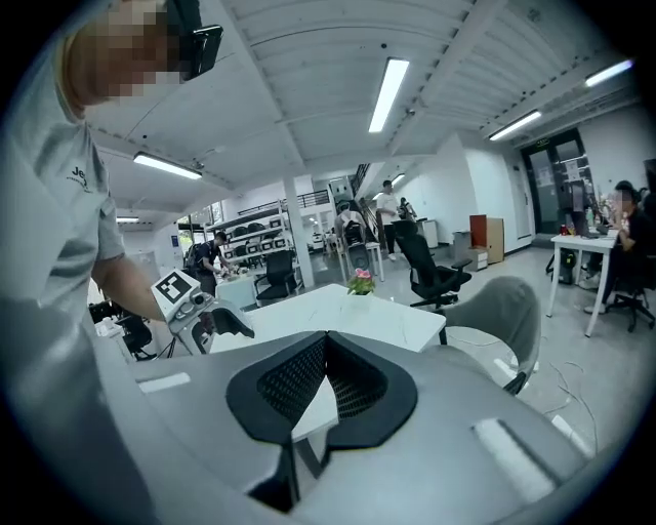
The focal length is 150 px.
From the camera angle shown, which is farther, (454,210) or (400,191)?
(400,191)

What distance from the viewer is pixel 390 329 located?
42.2 cm

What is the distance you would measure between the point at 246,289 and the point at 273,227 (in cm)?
139.7

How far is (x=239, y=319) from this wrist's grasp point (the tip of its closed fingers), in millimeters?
219

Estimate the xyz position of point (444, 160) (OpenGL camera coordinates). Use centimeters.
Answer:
(272.8, 218.8, -278.0)

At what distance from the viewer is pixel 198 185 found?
281.1 centimetres

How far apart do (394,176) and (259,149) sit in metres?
3.990

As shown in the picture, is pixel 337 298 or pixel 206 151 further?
pixel 206 151

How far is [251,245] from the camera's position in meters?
3.259

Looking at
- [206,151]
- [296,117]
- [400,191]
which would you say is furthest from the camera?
[400,191]

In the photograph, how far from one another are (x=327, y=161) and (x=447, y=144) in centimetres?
278.9

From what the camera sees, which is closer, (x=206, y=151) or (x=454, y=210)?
(x=206, y=151)

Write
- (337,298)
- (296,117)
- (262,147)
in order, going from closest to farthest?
(337,298)
(296,117)
(262,147)

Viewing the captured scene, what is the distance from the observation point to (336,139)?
8.687 ft

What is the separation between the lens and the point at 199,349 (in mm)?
188

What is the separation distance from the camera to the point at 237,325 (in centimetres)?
26.0

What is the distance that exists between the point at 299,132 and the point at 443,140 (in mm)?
3150

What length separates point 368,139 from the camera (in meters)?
2.759

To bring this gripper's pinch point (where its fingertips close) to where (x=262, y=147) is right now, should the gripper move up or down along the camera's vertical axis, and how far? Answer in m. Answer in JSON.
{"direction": "up", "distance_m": 2.002}

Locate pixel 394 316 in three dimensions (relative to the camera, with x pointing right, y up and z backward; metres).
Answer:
(0.228, -0.212, -0.484)

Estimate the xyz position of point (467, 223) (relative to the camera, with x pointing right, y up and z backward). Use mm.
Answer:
(3052, 679, -2655)

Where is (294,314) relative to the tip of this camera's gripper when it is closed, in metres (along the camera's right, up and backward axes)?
(-0.141, -0.219, -0.562)

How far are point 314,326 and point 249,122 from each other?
264.1 centimetres

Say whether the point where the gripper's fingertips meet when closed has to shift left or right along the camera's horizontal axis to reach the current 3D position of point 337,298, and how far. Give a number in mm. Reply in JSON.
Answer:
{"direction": "right", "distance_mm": 59}

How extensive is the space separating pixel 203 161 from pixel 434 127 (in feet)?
14.607

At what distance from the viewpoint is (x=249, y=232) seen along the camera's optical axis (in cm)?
318.3

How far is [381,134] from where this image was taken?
258.2 centimetres
